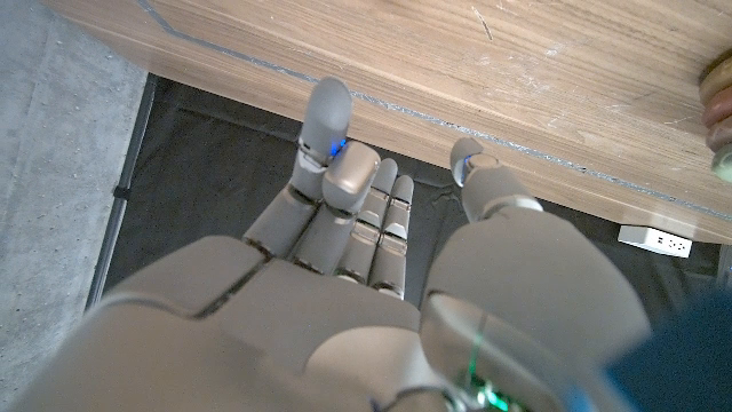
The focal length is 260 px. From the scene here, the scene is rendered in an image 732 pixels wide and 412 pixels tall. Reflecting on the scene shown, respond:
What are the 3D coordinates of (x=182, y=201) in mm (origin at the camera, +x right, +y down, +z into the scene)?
(-448, -29, 610)

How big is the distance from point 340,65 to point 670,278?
1.030 m

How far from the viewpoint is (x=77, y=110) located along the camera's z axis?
47.8 cm

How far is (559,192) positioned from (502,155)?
0.817 feet

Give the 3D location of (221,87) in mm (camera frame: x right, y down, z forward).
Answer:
(-309, -244, 530)

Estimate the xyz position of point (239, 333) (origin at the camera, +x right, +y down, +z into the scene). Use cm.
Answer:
(-2.8, 2.3, 5.4)

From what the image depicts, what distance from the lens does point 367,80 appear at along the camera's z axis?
33.6 centimetres

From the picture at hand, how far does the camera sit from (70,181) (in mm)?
500

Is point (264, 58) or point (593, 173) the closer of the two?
point (264, 58)

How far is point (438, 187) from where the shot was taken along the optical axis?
662mm

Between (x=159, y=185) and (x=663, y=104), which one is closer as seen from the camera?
(x=663, y=104)

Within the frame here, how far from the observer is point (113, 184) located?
591 millimetres

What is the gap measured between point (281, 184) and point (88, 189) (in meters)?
0.389

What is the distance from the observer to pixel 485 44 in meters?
0.219

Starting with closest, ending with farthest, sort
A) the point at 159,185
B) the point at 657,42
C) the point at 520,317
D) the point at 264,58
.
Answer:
the point at 520,317 < the point at 657,42 < the point at 264,58 < the point at 159,185

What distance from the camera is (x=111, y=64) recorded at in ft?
1.683

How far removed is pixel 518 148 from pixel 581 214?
0.472 m

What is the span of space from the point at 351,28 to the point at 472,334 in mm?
275

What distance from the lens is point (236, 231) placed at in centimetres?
61.2

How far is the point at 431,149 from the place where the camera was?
1.783ft

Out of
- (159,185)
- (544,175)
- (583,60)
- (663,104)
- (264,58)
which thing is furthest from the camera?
(159,185)

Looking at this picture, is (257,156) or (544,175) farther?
(257,156)

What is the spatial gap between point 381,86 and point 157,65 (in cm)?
49.1
